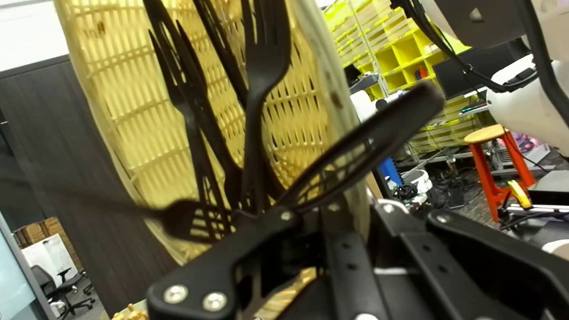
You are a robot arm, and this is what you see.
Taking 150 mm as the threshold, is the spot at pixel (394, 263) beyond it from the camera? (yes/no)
no
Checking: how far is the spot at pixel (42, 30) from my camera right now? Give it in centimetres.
320.9 cm
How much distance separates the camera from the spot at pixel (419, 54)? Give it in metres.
3.851 m
